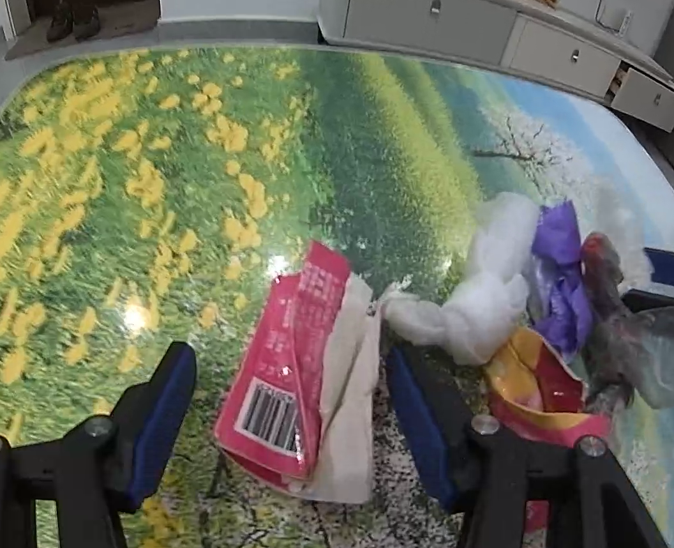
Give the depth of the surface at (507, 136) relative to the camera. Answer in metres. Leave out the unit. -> 0.244
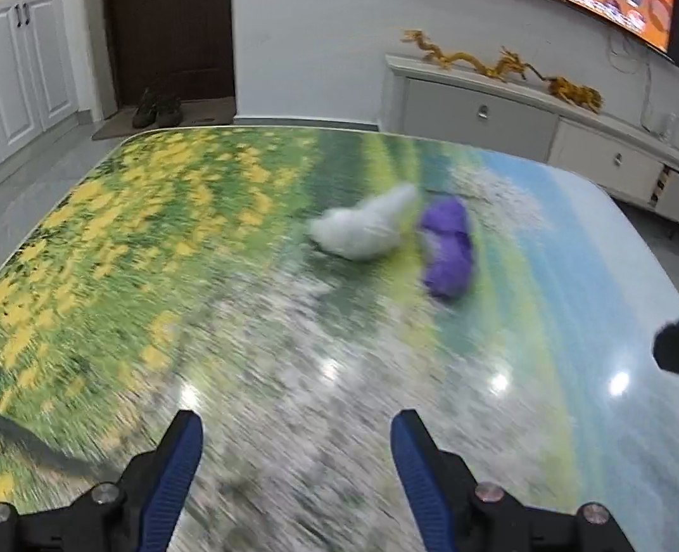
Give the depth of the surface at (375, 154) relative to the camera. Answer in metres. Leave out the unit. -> 0.372
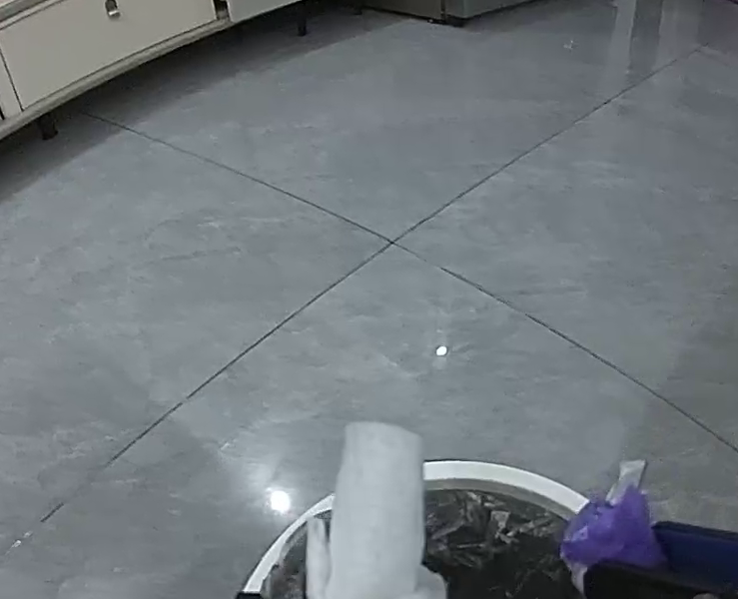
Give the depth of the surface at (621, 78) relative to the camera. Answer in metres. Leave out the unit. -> 1.494
